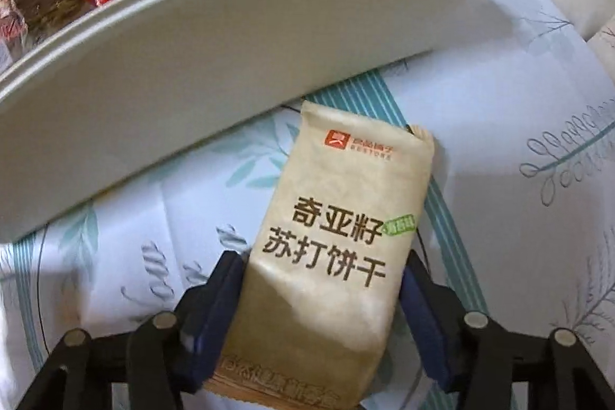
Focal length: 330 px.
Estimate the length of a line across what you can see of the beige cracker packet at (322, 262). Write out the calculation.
Physical size ≈ 5.1 cm
Edge pixels: (256, 240), (399, 288)
Size in the image = √((399 − 256)² + (288 − 240)²) = 151 px
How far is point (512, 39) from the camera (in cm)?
16.4
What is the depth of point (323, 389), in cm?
8.8
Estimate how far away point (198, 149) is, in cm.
13.2
